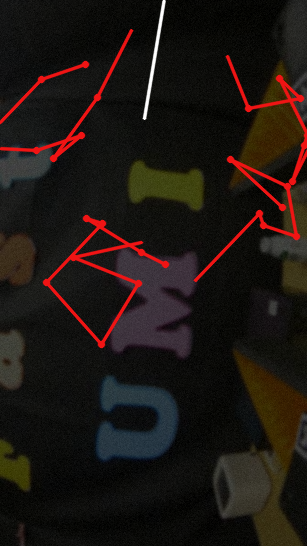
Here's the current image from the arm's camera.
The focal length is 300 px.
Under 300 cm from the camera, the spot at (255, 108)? Yes.
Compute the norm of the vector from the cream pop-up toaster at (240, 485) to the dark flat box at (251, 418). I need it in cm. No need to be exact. 26 cm.
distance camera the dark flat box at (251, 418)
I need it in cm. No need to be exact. 62 cm.
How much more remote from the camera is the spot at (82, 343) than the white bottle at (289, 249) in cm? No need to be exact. 35 cm.
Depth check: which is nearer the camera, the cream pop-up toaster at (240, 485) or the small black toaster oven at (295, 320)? The small black toaster oven.
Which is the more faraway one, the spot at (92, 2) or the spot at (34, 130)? The spot at (34, 130).
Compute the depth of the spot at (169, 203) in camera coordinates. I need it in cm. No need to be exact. 105 cm.
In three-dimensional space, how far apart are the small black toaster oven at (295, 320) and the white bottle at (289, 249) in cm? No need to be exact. 21 cm.
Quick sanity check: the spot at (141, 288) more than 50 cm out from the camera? Yes.
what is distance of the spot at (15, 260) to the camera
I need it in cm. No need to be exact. 105 cm.
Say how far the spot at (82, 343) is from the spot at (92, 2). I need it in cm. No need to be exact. 119 cm.
